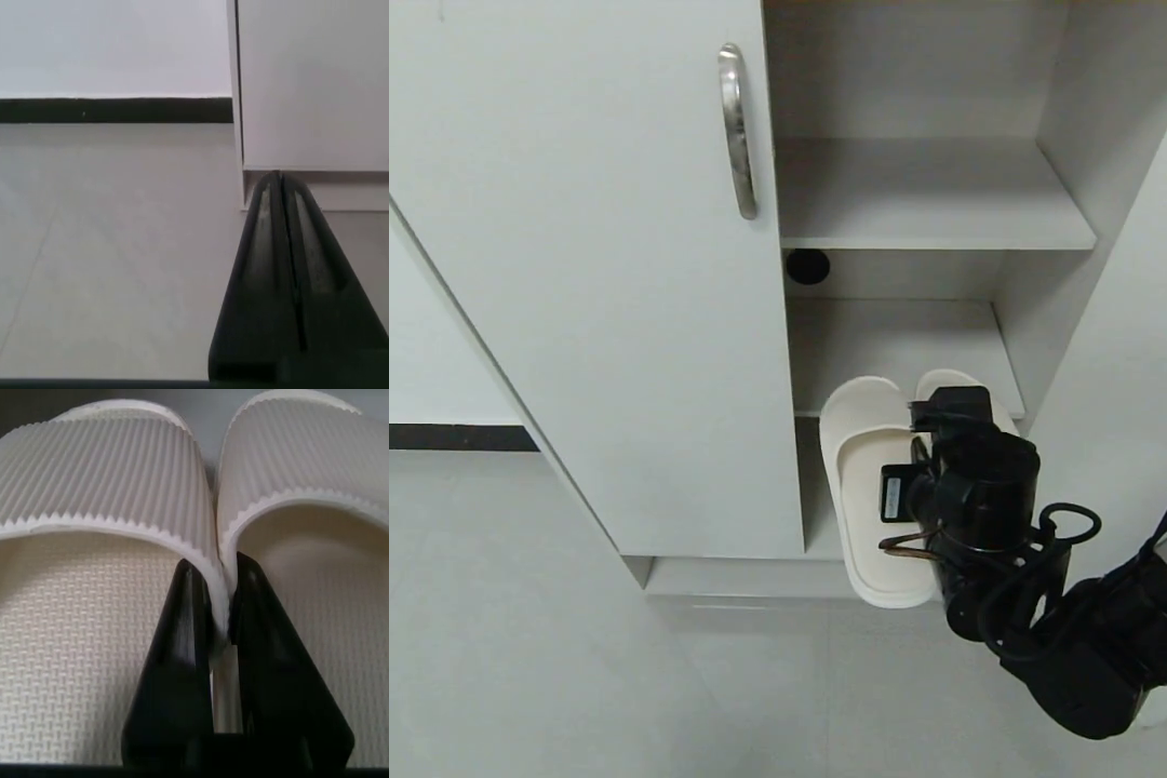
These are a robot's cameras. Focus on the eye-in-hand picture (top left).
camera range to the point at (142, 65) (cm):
82.0
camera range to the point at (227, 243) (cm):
71.6
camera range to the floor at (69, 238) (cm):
77.2
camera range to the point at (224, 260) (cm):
69.3
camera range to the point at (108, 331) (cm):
64.8
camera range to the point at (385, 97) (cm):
47.6
